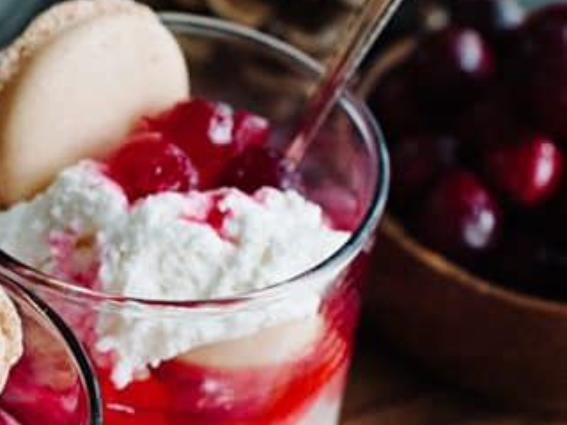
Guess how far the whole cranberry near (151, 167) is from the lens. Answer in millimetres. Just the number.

460

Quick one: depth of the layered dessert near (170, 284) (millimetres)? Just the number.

447

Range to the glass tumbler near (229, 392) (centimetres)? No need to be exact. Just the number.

45

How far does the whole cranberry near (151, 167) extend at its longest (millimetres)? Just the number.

16

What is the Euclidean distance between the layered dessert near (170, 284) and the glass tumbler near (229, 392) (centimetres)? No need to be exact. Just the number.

2

